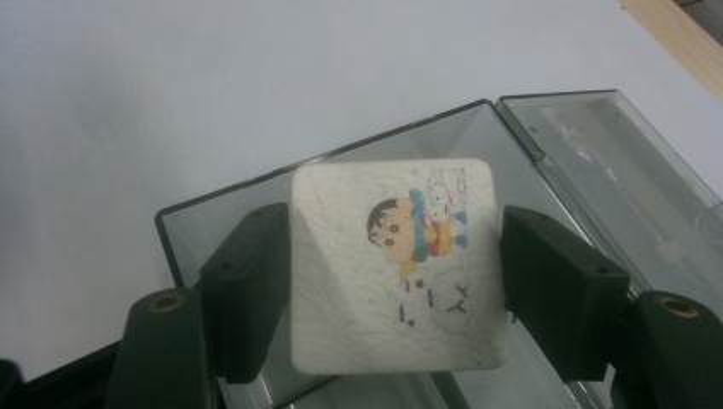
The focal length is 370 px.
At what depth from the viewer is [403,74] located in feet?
0.671

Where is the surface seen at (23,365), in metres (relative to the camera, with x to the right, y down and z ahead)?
(-0.113, 0.054, 0.123)

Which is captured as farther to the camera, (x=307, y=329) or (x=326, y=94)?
(x=326, y=94)

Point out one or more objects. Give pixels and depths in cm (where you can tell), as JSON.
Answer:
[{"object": "clear grey plastic box", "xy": [191, 230]}, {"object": "white square block", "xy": [341, 288], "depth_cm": 8.8}]

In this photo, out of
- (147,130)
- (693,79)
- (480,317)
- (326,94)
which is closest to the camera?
(480,317)

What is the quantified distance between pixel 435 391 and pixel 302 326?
0.254ft

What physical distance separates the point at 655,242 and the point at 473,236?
0.492ft

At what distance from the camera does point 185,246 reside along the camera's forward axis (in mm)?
115

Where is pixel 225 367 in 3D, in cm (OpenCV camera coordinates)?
(-2.5, 3.0, 6.8)

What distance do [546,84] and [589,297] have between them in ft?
0.632

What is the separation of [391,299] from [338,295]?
0.49 inches

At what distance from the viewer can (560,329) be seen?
71 mm

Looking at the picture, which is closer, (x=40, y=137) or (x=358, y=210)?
(x=358, y=210)

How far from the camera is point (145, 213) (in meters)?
0.150

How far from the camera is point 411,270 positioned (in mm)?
89

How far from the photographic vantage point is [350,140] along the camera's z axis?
0.592 feet

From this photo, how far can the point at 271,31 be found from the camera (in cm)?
20.3

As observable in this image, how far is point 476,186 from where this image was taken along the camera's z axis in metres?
0.091
